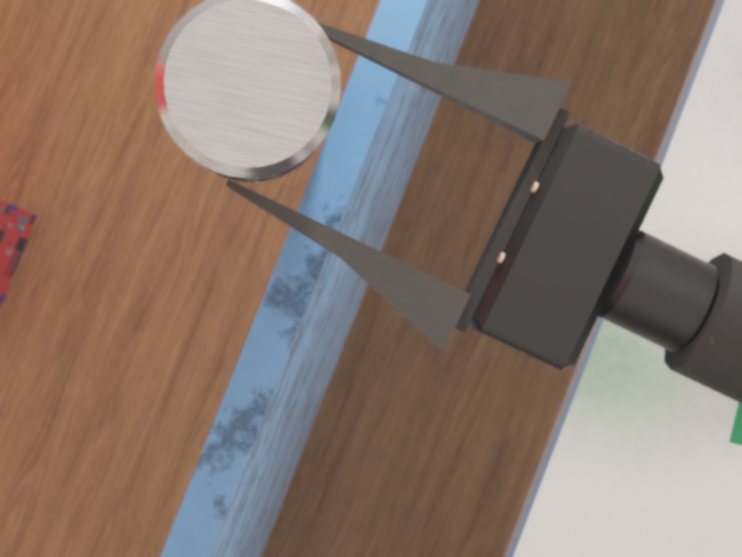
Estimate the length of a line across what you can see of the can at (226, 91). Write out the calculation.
Real size ≈ 7.3 cm
Edge pixels: (155, 91), (340, 91)
Size in pixels = 340 - 155 = 185 px
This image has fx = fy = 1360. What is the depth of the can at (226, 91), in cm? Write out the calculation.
Depth = focal length * real size / size in pixels = 1360 * 7.3 / 185 = 53.7 cm
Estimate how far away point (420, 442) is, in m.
1.589
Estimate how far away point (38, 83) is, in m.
1.614
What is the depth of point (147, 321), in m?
1.598
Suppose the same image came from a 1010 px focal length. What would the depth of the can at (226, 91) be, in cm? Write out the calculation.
Depth = focal length * real size / size in pixels = 1010 * 7.3 / 185 = 39.9 cm
